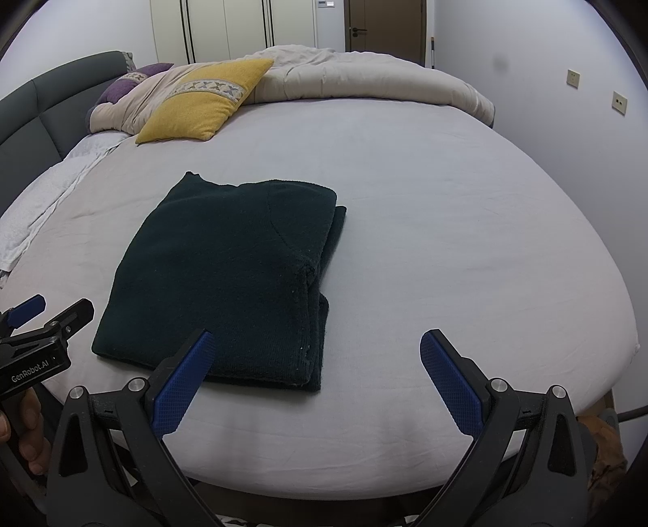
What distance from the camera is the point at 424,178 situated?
0.375 meters

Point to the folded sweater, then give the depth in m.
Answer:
(227, 280), 0.205 m

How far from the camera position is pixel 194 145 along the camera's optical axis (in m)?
0.549

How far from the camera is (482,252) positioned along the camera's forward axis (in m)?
0.262

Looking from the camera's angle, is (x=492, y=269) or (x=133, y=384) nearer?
(x=133, y=384)

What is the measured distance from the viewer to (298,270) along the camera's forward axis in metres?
0.204

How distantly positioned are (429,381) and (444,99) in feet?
3.025

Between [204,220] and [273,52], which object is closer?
[204,220]

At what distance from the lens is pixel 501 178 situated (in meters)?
0.377

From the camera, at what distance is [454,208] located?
0.319 m

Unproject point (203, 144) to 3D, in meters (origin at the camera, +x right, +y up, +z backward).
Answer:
(-0.293, 0.295, -0.538)

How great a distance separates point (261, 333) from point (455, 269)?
0.690 ft

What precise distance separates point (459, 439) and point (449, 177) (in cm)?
39.3

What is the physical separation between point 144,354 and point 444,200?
1.360 feet

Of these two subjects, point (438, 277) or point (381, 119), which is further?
point (381, 119)

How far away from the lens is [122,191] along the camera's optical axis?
0.428 meters

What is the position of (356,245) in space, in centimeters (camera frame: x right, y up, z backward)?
(4.2, 1.7, -27.6)

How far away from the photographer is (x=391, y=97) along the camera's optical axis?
71.9cm
